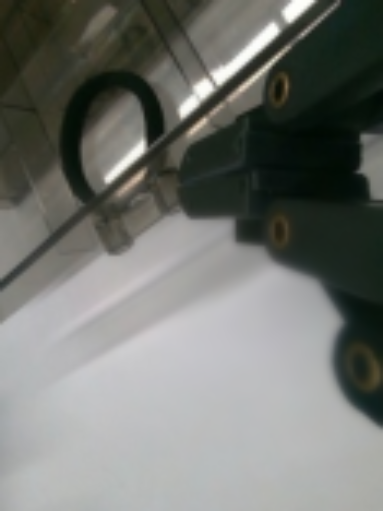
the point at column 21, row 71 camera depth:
15.3 cm
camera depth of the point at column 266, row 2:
14.4 cm
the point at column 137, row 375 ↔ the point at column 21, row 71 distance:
13.7 cm
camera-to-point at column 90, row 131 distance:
20.1 cm
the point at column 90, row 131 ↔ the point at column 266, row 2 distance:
10.2 cm
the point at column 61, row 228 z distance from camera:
11.2 cm
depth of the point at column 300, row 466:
15.0 cm
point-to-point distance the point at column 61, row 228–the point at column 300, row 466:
11.5 cm
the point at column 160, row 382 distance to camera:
18.4 cm
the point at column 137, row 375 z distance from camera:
19.2 cm
